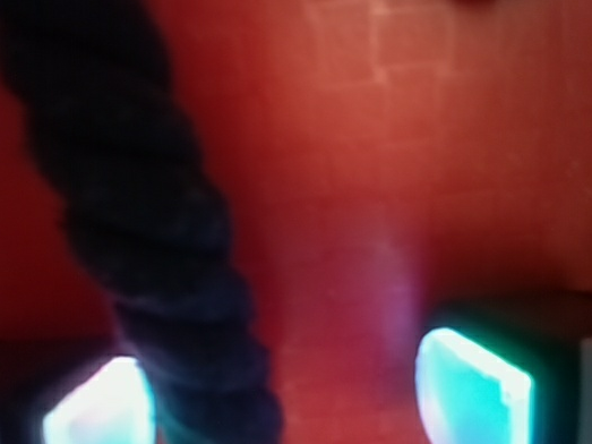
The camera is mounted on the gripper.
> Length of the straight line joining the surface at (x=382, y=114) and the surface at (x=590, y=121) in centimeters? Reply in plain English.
Roughly 4 centimeters.
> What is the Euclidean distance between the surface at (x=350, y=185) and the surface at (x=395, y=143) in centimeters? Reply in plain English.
My estimate is 1 centimeter.
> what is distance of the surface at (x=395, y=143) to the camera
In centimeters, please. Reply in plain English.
The depth is 7 centimeters.
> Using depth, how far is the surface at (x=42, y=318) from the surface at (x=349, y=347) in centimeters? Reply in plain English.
About 7 centimeters.
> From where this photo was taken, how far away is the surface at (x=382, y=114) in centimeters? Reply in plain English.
The surface at (x=382, y=114) sits about 7 centimeters away.
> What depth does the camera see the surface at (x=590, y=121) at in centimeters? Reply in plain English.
7 centimeters, roughly.
